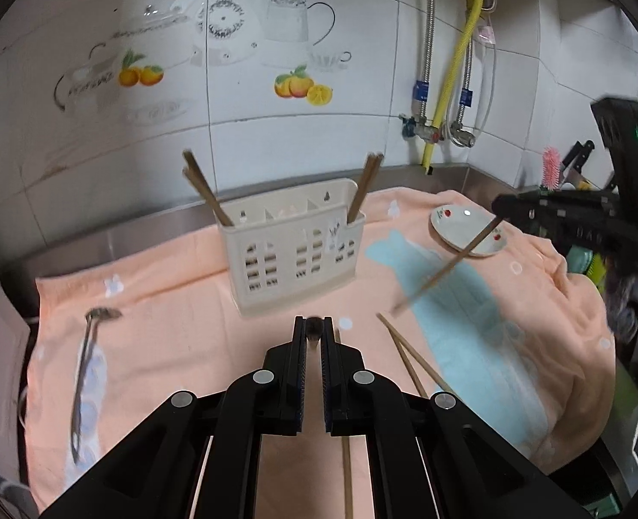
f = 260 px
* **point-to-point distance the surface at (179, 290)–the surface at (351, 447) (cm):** 32.4
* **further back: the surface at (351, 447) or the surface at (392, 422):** surface at (351, 447)
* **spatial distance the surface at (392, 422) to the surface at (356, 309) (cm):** 31.5
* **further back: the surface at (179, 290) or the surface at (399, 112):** surface at (399, 112)
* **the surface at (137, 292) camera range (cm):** 33.8
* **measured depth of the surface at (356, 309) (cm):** 36.8
